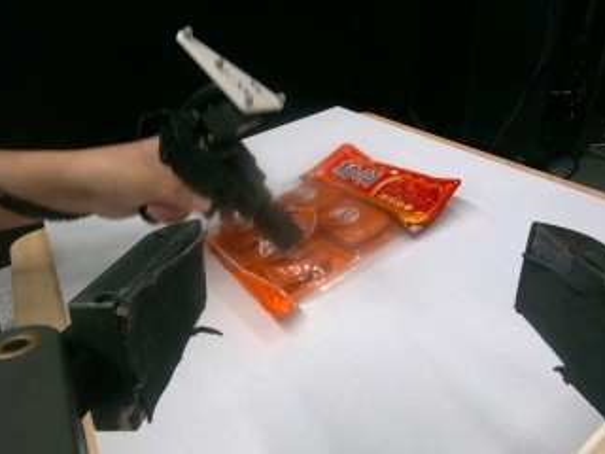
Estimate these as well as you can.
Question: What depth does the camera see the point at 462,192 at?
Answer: 46.2 centimeters

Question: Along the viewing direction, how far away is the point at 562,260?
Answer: 8.0 centimeters

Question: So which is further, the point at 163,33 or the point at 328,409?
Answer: the point at 163,33

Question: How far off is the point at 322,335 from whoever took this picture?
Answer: 32.1 centimeters

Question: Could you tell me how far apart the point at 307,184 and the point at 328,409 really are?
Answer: 27.9 centimeters

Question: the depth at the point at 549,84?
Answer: 142.1 centimeters

